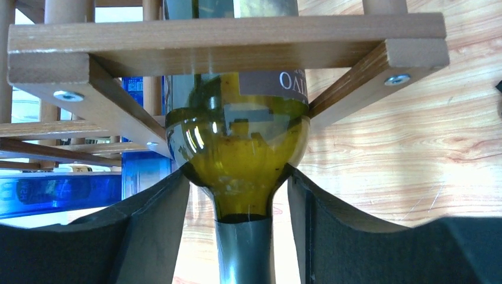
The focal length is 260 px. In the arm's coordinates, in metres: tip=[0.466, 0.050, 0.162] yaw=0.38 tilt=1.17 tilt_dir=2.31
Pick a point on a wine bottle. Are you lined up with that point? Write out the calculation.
Wine bottle: pixel (237, 122)
Going straight down, the gripper lands at: (330, 178)
Error right in the image: about 0.030 m, ignoring height (the point only appears left of the landing spot because of the viewpoint)
Error up in the image: about 0.019 m
Image right, in the arm's axes = (cos(yaw), sin(yaw)) = (cos(0.38), sin(0.38)) = (0.929, 0.371)
Image up, in the arm's axes = (-sin(yaw), cos(yaw)) = (-0.371, 0.929)
Move = error right * image right + error up * image up = 0.030 * (0.929, 0.371) + 0.019 * (-0.371, 0.929) = (0.021, 0.029) m
Goal = tip + move = (0.466, 0.050) + (0.021, 0.029) = (0.487, 0.079) m
Distance to move = sqrt(0.021^2 + 0.029^2) = 0.036 m
Lined up (within 0.02 m)? 0.036 >= 0.02, so no
